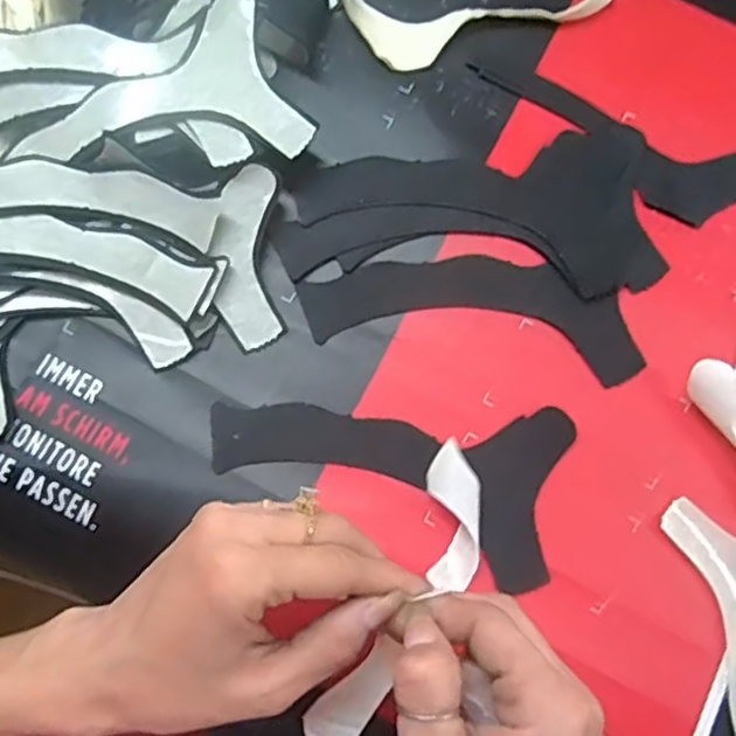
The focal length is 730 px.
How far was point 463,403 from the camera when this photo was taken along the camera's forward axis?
39.3 centimetres

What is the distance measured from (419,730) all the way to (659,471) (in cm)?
21.2

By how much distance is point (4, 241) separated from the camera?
0.378 m

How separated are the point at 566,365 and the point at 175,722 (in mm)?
256

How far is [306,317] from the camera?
0.400 metres

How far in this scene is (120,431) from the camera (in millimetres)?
384

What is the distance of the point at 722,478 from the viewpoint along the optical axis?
1.276 feet

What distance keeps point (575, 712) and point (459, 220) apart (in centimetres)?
26.1

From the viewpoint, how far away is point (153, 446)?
382mm

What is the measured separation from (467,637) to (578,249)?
228mm

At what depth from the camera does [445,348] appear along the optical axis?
399 mm

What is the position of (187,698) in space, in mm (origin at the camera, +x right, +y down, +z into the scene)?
(-64, 116, 258)

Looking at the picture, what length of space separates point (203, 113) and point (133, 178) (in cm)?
4.9

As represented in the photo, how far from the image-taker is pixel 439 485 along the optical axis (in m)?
0.372

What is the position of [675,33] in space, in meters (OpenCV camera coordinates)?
(0.183, -0.199, 0.434)

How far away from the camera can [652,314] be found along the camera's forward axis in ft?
1.324

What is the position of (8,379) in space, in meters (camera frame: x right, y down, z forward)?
(-0.191, 0.006, 0.388)

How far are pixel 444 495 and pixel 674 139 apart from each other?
0.808 feet
